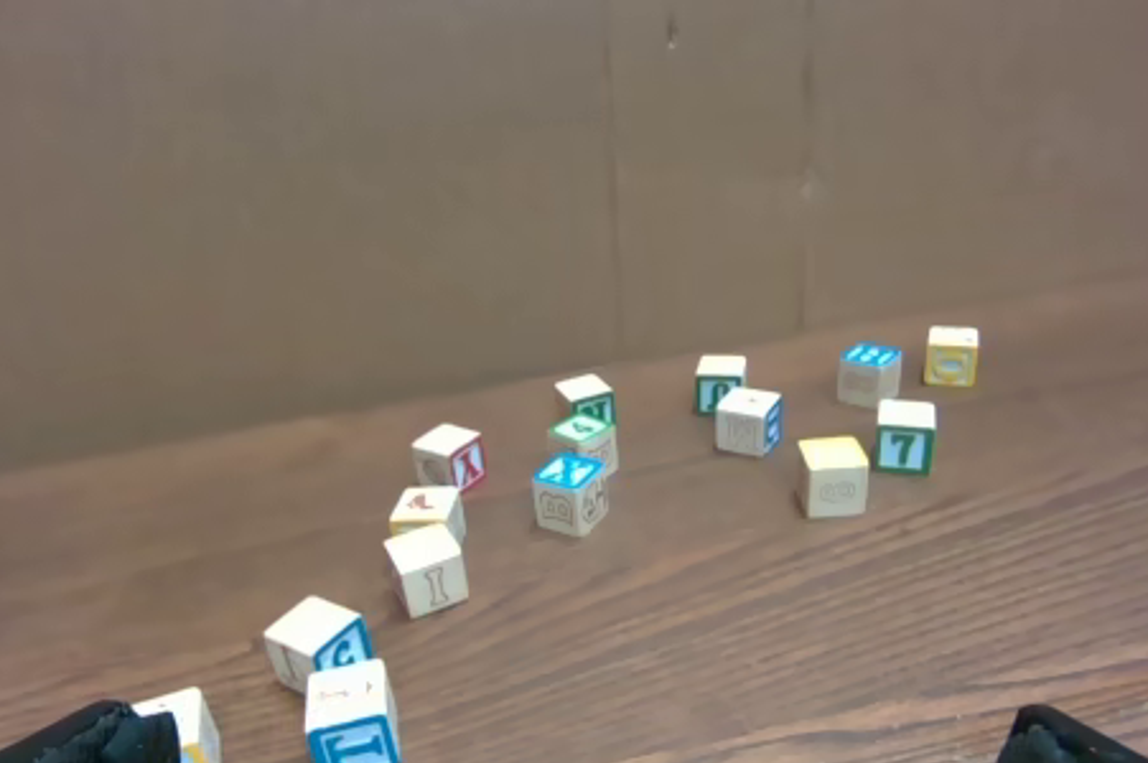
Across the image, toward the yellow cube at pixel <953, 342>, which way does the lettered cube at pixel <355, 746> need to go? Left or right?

right

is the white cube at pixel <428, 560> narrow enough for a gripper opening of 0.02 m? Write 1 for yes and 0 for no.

0

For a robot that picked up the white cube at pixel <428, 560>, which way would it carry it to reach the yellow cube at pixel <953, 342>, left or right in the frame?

right

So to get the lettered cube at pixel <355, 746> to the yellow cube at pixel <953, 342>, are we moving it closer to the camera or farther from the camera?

farther

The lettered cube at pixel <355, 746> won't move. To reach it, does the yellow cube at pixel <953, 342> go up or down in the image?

down

